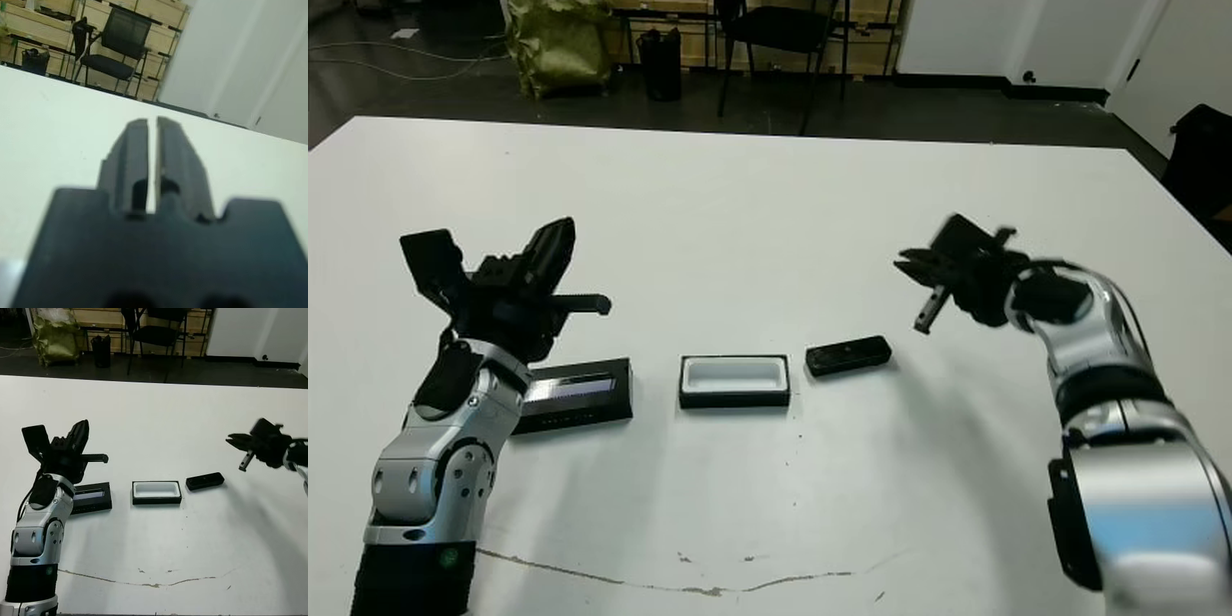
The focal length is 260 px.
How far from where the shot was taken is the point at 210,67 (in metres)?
3.000

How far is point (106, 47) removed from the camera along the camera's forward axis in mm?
2592

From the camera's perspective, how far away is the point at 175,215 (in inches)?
2.41

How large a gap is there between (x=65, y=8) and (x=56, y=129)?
2664mm

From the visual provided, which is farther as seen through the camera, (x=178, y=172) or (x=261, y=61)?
(x=261, y=61)

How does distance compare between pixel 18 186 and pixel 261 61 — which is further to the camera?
pixel 261 61

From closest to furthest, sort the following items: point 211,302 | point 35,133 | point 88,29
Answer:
point 211,302 < point 35,133 < point 88,29

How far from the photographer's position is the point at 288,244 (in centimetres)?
5.9

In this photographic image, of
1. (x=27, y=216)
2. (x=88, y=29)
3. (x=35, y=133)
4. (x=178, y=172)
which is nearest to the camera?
(x=178, y=172)

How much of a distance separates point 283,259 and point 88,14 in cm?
299.9

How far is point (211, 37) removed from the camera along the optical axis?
284.3 centimetres

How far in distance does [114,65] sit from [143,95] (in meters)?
0.752

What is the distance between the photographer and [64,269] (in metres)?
0.049

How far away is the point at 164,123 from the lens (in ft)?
0.348

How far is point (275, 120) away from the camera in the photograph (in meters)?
2.971

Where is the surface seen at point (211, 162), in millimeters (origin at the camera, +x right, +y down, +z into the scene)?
(106, 15, 492)

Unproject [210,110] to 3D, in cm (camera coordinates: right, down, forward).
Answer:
(68.4, -53.4, 320.0)

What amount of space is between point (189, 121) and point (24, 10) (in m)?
2.420

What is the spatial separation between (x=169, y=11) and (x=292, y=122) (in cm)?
173.3

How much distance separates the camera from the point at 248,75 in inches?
119.17

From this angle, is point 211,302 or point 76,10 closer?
point 211,302

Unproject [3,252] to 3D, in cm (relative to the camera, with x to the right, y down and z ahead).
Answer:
(-11.7, 7.7, 20.5)

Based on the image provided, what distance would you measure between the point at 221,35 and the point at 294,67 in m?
0.860
